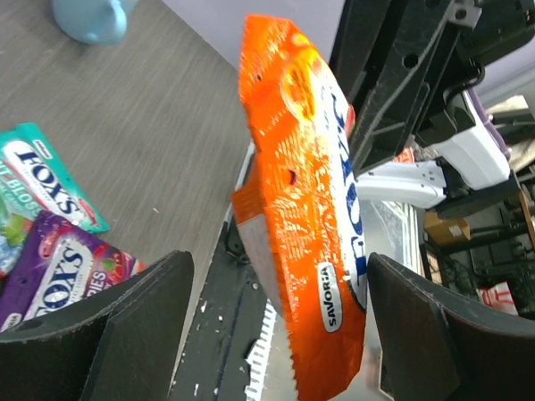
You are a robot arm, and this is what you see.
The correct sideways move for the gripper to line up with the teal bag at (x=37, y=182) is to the left.
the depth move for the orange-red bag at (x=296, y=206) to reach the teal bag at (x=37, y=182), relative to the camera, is farther
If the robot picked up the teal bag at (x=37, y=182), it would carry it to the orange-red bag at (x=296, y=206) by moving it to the right in the frame.
